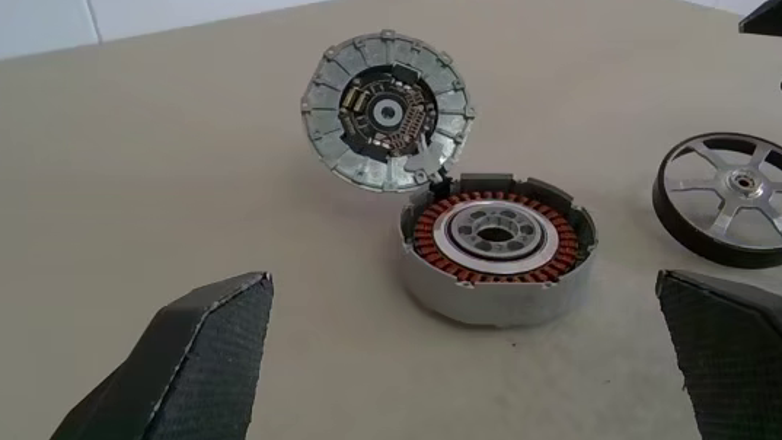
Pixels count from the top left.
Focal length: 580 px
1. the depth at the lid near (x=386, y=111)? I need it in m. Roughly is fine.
Roughly 0.30 m from the viewpoint.
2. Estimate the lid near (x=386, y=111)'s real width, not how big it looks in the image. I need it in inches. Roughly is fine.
Something like 3 in.
